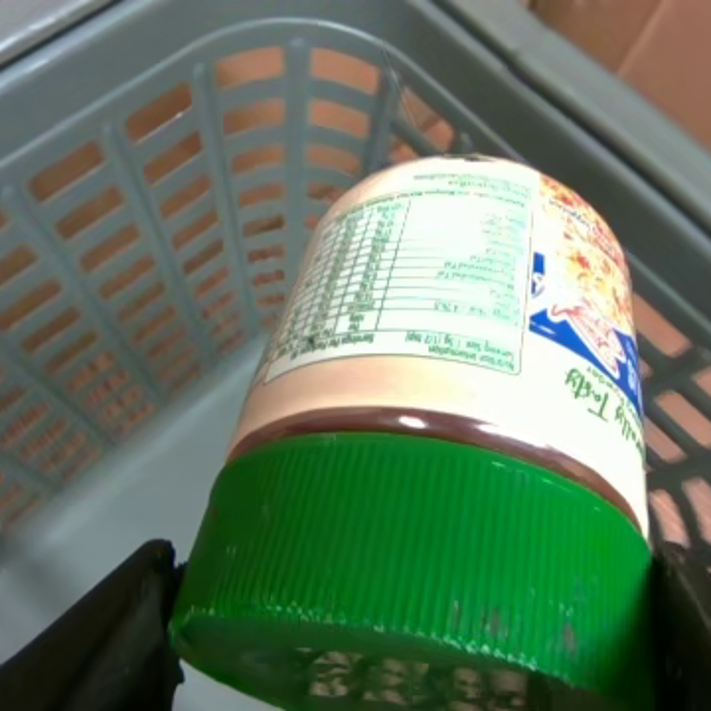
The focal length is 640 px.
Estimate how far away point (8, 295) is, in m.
0.224
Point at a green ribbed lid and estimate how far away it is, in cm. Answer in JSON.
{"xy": [401, 552], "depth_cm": 7.3}
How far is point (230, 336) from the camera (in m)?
0.381
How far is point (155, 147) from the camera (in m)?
0.226
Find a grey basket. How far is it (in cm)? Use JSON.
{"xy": [14, 307], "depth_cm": 23.2}
